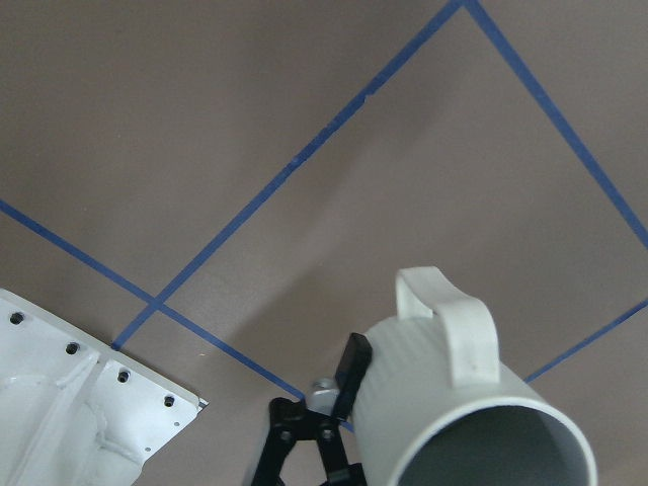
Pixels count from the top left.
Input: the camera and the surface at 166,291 less than 100 cm apart? Answer yes or no.
Output: Yes
Input: Give me the depth of the surface at 169,259. [centimeters] Round it.
Output: Approx. 45 cm
Input: I need the actual distance from the surface at 24,233 to the surface at 277,304, not the on-screen one. [centimeters] Round it.
Output: Approx. 24 cm
Input: Estimate, in the real 3D scene, the distance from the surface at 435,422 to the surface at 169,259. [centimeters] Round it.
Output: Approx. 34 cm
